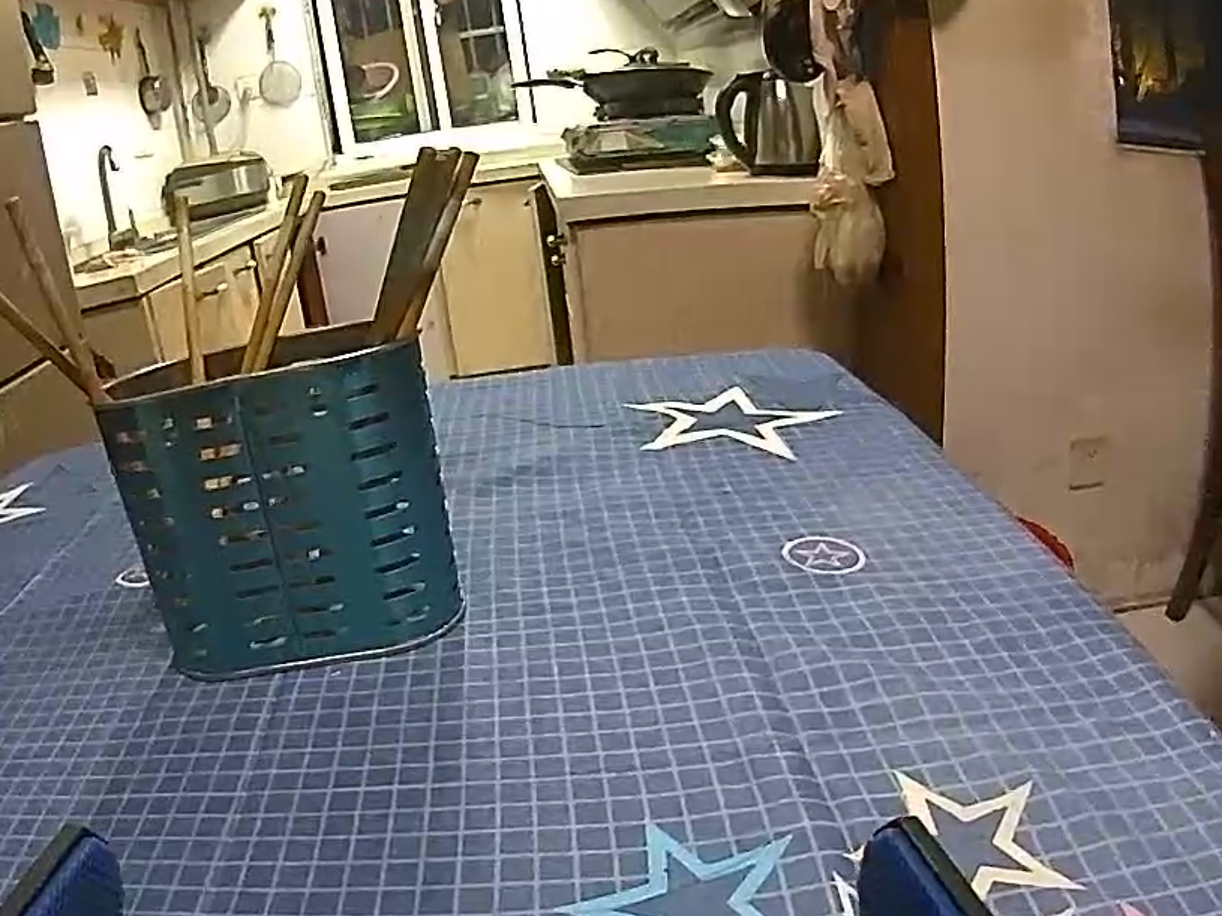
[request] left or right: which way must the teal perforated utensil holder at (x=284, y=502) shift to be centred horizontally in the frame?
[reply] Right.
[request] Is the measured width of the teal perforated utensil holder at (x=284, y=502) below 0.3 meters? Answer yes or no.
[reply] Yes.
